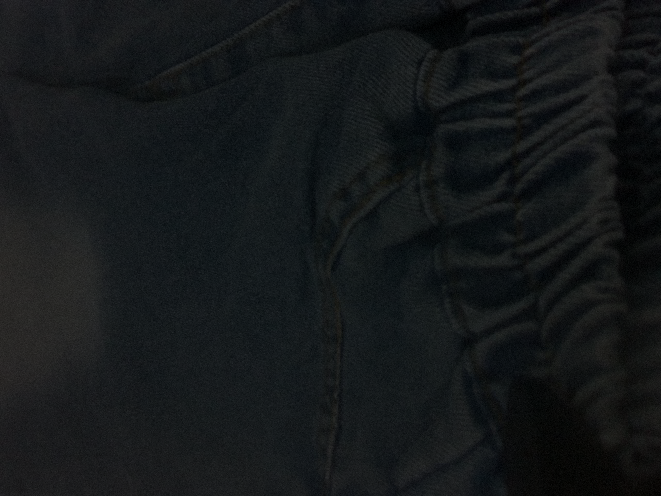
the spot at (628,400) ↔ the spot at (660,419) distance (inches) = 0.4
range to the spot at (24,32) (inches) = 12.2
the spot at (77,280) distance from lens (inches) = 11.4
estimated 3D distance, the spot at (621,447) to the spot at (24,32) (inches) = 12.4
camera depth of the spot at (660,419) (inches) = 4.1
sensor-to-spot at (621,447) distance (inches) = 4.5
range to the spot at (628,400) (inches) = 4.5
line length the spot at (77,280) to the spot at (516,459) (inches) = 9.1
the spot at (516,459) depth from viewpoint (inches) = 4.5
